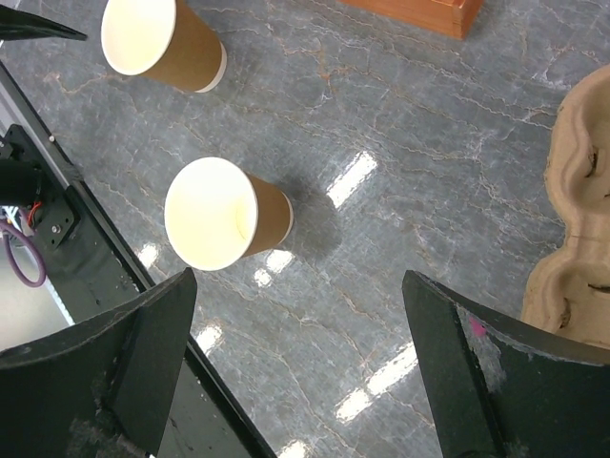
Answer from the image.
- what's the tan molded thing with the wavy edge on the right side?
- a pulp cup carrier
- From this vantage point, how far off is the black base rail at <106, 277>?
- 46.6 cm
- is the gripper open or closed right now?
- open
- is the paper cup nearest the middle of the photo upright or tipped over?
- it's tipped over on its side.
